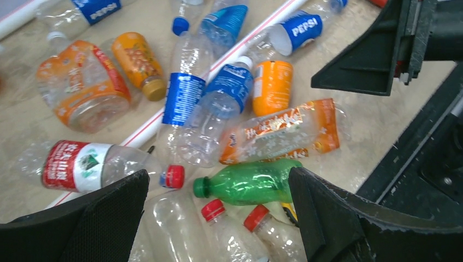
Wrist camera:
Say whether the green bottle at <249, 183> is less than 40 centimeters from the pincer tips.
Answer: yes
Approach-axis distance from fingertips to the blue-labelled bottle at <219, 107>, please.
Answer: 17.8 centimeters
the green cap at <200, 184> less than 39 centimeters from the end effector fingertips
Answer: yes
Going 70 centimeters along the direction the fingers point: short of the blue cap at <180, 24> still?
Answer: no
Tell me whether the blue-labelled bottle at <219, 107> sits left of the fingers.
Answer: yes
Determine the left-right offset of the blue cap at <180, 24> from the fingertips.
Answer: 9.0 centimeters left
